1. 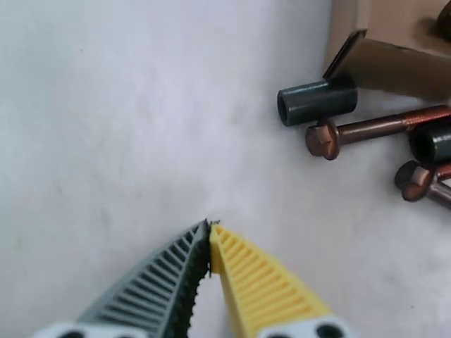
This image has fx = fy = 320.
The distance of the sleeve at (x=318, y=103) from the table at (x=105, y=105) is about 105 mm.
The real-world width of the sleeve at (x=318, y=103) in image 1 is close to 17 mm.
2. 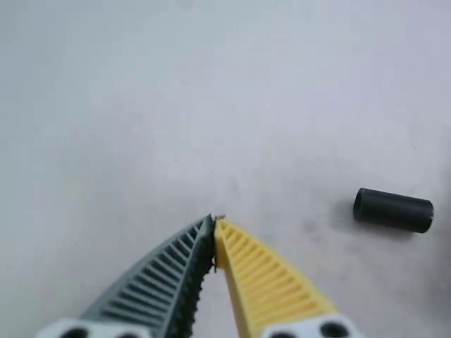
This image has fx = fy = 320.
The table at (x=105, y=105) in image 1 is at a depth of 163 mm.
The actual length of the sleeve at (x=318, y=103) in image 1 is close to 37 mm.
